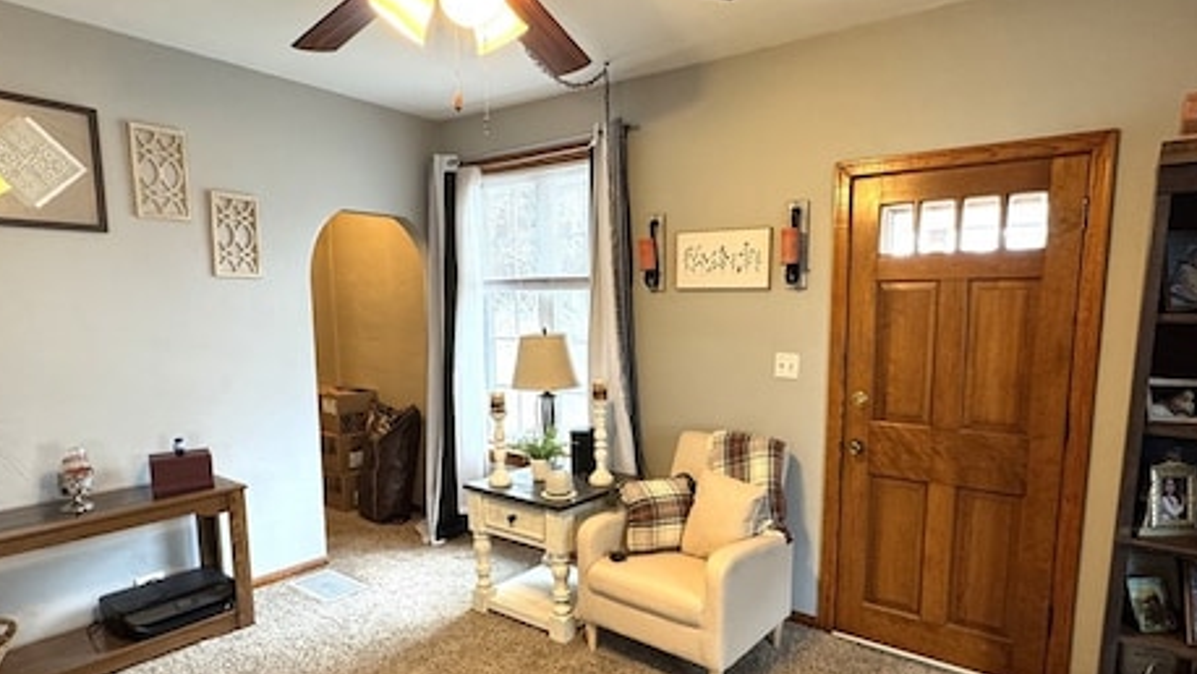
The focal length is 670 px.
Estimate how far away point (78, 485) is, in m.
2.652
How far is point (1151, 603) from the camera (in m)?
2.121
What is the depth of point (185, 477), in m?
2.843
